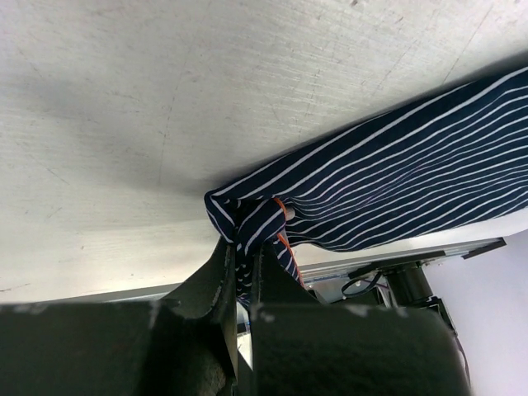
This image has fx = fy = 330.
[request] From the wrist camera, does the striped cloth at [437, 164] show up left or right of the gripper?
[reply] right
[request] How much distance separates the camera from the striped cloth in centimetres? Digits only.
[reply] 14.2
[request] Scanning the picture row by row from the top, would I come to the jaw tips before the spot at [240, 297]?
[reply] yes
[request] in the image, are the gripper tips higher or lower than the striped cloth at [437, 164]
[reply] lower
